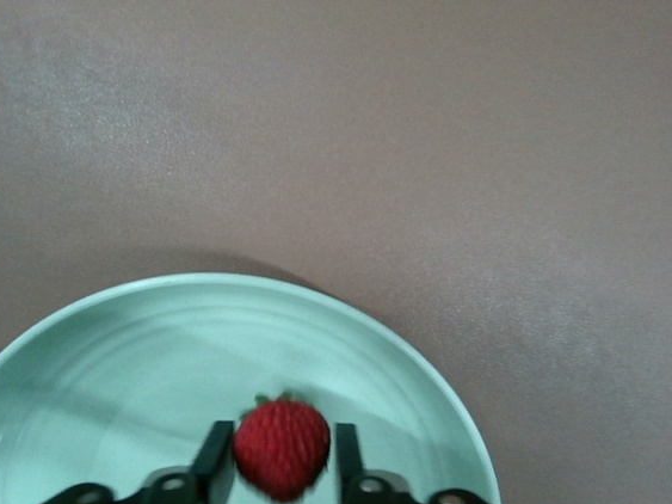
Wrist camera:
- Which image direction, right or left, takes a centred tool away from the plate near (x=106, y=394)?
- right
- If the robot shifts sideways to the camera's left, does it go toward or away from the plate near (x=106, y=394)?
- toward
